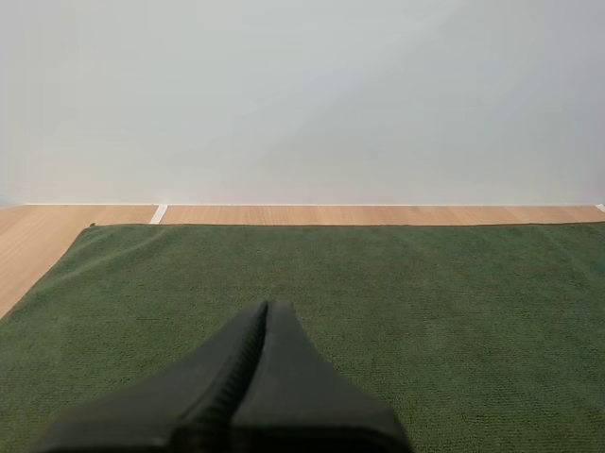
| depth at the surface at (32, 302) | 0.32 m |
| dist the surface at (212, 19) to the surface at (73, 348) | 0.33 m |
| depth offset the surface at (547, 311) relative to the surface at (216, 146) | -0.12 m |
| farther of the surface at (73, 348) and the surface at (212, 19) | The surface at (212, 19) |
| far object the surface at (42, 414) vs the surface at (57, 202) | The surface at (57, 202) |
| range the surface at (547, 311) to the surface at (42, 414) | 0.40 m |
